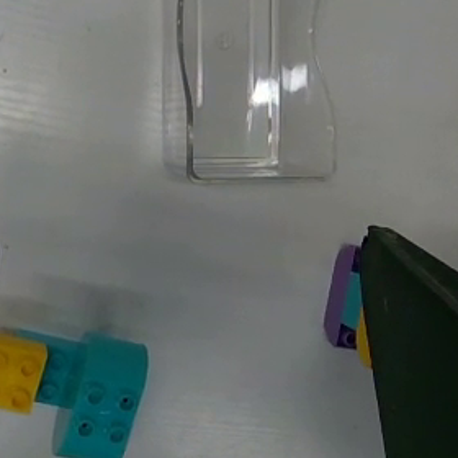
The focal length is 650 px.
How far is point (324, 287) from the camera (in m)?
0.403
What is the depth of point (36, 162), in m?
0.354
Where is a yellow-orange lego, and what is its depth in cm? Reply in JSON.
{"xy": [13, 360], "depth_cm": 31.6}
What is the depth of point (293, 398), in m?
0.400
